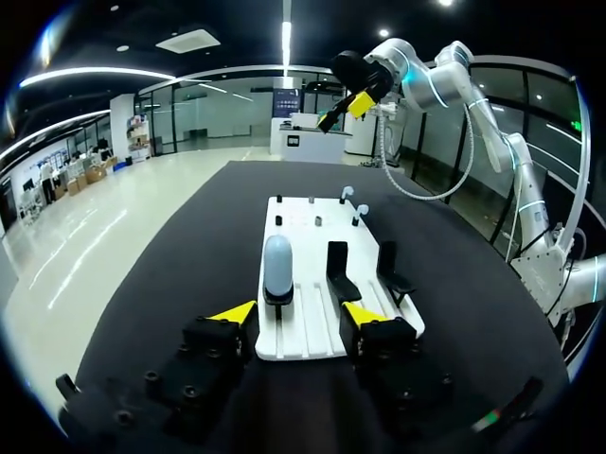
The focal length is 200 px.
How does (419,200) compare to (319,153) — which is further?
(319,153)

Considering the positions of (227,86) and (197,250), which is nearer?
(197,250)

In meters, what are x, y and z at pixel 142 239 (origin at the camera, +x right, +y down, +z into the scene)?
(-1.398, 0.080, 1.282)

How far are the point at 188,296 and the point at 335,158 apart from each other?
2626mm

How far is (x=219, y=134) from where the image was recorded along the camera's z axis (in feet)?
14.16

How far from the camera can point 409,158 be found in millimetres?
3354

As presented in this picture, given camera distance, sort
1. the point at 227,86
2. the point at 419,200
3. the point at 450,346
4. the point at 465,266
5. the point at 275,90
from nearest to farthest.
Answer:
the point at 450,346 < the point at 465,266 < the point at 419,200 < the point at 275,90 < the point at 227,86

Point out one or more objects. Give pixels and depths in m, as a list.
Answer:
- case (276, 267): 0.150 m

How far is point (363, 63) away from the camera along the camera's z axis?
9.41 inches

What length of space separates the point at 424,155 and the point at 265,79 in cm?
401.7

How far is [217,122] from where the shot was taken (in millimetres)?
4159

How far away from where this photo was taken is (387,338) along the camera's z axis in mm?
68

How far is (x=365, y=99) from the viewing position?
22.6 cm

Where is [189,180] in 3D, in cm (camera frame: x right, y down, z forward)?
(-170.3, -73.8, 250.7)

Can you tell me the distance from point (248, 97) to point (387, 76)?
5052 mm

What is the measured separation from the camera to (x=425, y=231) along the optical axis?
1.072 ft

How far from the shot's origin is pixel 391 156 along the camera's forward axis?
3.04 meters

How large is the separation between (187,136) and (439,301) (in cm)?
576.5
